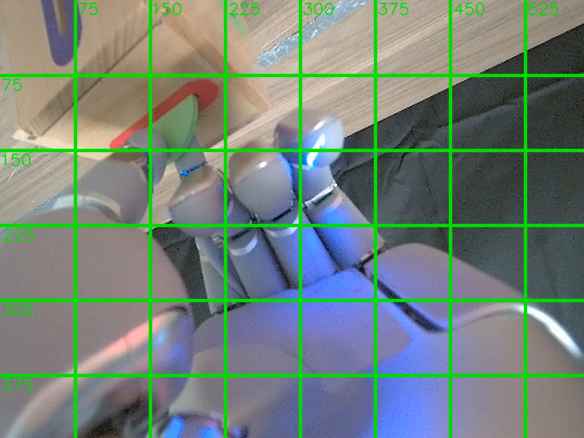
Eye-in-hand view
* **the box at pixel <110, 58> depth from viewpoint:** 3.9 inches.
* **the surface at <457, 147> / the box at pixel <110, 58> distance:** 19.2 inches.
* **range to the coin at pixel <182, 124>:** 4.8 inches.
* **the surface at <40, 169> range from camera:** 10.5 inches.
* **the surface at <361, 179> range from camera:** 19.6 inches.
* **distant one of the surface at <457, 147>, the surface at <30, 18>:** The surface at <457, 147>.
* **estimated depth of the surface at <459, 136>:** 18.4 inches.
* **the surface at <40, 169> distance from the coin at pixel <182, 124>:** 10.5 inches.
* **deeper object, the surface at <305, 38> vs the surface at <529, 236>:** The surface at <529, 236>.
